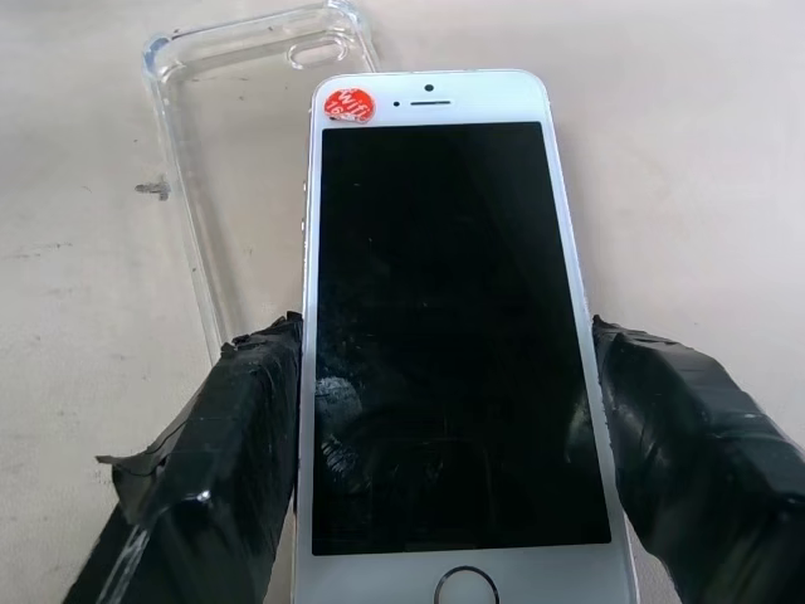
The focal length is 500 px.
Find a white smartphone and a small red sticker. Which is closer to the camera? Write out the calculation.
White smartphone: pixel (457, 472), depth ≈ 8.5 cm
Small red sticker: pixel (350, 103), depth ≈ 11.9 cm
Comparison: 8.5 < 11.9
Closer to the camera: white smartphone
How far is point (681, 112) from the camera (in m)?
0.134
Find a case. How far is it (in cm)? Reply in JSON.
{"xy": [233, 84], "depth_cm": 13.5}
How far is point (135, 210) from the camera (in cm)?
12.2
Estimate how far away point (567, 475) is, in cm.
8.4
